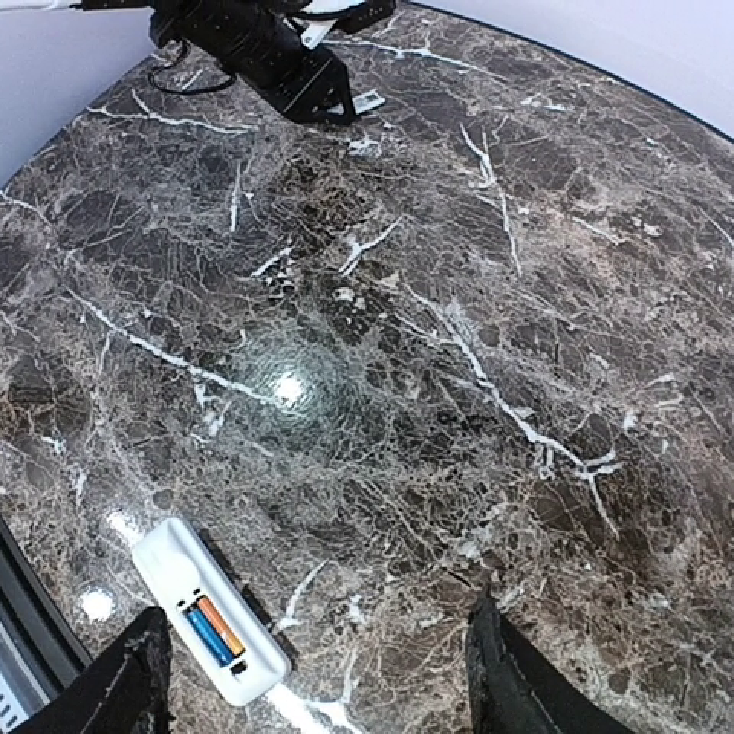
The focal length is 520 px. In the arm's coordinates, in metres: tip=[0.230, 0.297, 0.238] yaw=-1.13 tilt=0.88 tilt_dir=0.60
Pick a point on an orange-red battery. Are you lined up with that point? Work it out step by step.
Orange-red battery: pixel (230, 638)
Spot straight below the gripper: (393, 602)
Gap right in the picture ≈ -0.101 m
Gap up in the picture ≈ -0.023 m
Picture right, in the arm's axes = (cos(yaw), sin(yaw)) = (cos(-1.13), sin(-1.13)) = (0.427, -0.904)
Picture up, in the arm's axes = (-sin(yaw), cos(yaw)) = (0.904, 0.427)
Move = gap right · picture right + gap up · picture up = -0.101 · (0.427, -0.904) + (-0.023) · (0.904, 0.427) = (-0.064, 0.081) m
Goal = tip + move = (0.230, 0.297) + (-0.064, 0.081) = (0.166, 0.378) m
Distance to move = √((-0.064)² + 0.081²) = 0.103 m
Lined up (within 0.02 m)? 0.103 ≥ 0.02, so no
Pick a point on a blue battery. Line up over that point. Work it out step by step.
Blue battery: pixel (196, 615)
Spot straight below the gripper: (393, 602)
Gap right in the picture ≈ -0.124 m
Gap up in the picture ≈ -0.010 m
Picture right, in the arm's axes = (cos(yaw), sin(yaw)) = (cos(-1.13), sin(-1.13)) = (0.427, -0.904)
Picture up, in the arm's axes = (-sin(yaw), cos(yaw)) = (0.904, 0.427)
Move = gap right · picture right + gap up · picture up = -0.124 · (0.427, -0.904) + (-0.010) · (0.904, 0.427) = (-0.062, 0.108) m
Goal = tip + move = (0.230, 0.297) + (-0.062, 0.108) = (0.168, 0.405) m
Distance to move = √((-0.062)² + 0.108²) = 0.125 m
Already lined up (within 0.02 m)? 0.125 ≥ 0.02, so no
